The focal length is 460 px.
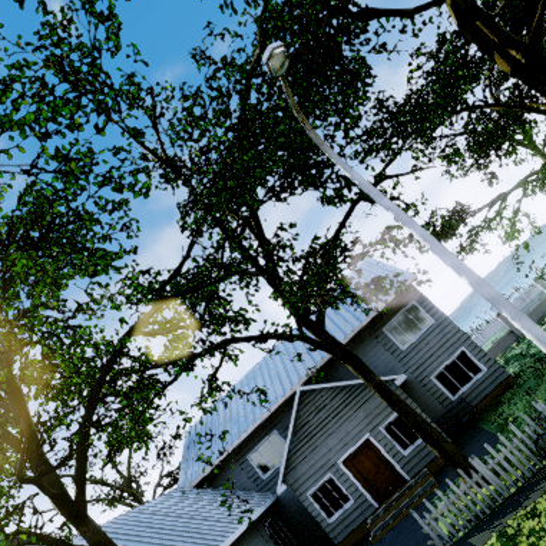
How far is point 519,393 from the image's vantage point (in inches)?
698

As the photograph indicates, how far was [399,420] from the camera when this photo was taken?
17805 mm

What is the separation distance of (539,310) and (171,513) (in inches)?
1036

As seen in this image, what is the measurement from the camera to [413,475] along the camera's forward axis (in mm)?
17164

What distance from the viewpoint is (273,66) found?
7620 millimetres

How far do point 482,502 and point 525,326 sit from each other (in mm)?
5716

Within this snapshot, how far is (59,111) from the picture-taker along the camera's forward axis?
334 inches

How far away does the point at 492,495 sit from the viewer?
10.6 m

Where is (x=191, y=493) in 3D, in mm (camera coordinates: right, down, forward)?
(-3799, 10292, 20527)

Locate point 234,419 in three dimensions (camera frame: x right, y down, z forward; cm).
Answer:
(-206, 780, 2373)

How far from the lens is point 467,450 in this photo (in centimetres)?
1627

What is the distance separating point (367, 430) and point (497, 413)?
16.3 feet

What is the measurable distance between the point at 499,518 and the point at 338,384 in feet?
29.1

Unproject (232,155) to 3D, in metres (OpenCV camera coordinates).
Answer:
(-0.90, -2.58, 10.40)

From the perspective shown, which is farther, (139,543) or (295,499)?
(295,499)

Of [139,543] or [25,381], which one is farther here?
[139,543]

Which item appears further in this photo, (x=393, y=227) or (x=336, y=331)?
(x=336, y=331)

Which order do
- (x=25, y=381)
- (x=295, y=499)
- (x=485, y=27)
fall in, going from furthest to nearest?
(x=295, y=499) > (x=25, y=381) > (x=485, y=27)

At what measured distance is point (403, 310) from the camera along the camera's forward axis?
21600 mm

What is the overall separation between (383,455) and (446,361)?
18.2ft

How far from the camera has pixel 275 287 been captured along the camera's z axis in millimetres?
14813

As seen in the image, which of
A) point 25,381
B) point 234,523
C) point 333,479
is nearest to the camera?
point 25,381

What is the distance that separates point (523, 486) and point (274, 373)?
15300mm
